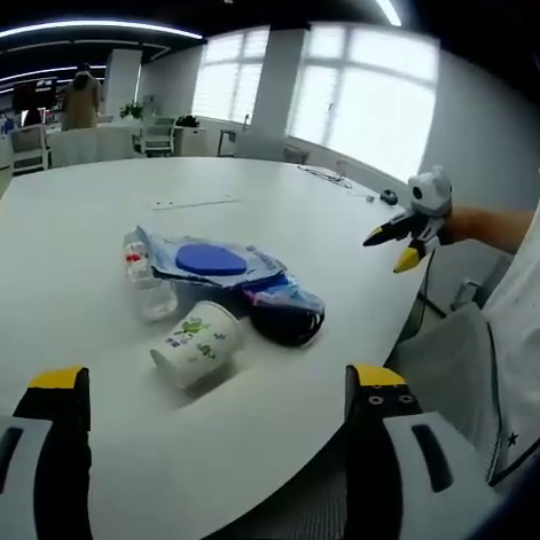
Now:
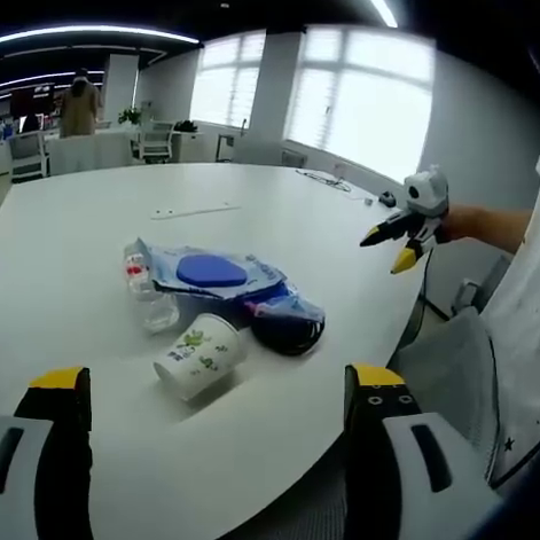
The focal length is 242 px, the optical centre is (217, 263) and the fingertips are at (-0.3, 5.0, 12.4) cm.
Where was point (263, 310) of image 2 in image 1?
[261, 299]
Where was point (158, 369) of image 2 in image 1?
[155, 356]
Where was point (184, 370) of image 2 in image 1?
[181, 357]
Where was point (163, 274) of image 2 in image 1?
[162, 261]
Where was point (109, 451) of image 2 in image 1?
[108, 442]
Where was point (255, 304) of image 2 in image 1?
[254, 293]
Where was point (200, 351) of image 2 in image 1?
[197, 338]
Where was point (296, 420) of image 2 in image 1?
[295, 411]
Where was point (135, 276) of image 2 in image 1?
[134, 264]
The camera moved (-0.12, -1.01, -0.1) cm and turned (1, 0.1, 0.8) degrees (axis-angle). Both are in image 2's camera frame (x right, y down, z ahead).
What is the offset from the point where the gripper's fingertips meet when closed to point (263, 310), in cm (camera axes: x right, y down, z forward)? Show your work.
In image 1: (261, 299)
Lens distortion: small
Corrected for the turn = (261, 299) rotated by (-1, -0.1, -0.8) degrees = (261, 303)
Parallax in y = 303 - 310 = -7 px, too small to triangulate
Estimated depth ~ 29.6 cm
Right of the camera ~ 5.7 cm
Down from the camera ~ 5.9 cm
From the fingertips = (right, down, depth) - fingertips = (5.7, 5.9, 29.6) - (-0.3, 5.0, 12.4) = (6.0, 0.9, 17.2) cm
Between the fingers? no
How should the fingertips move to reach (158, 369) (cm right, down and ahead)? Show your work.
In image 1: (155, 356)
Lens distortion: too large to triangulate
Estimated depth ~ 22.8 cm
Right of the camera ~ -6.1 cm
Down from the camera ~ 11.0 cm
From the fingertips = (right, down, depth) - fingertips = (-6.1, 11.0, 22.8) - (-0.3, 5.0, 12.4) = (-5.8, 6.0, 10.4) cm
Between the fingers? no
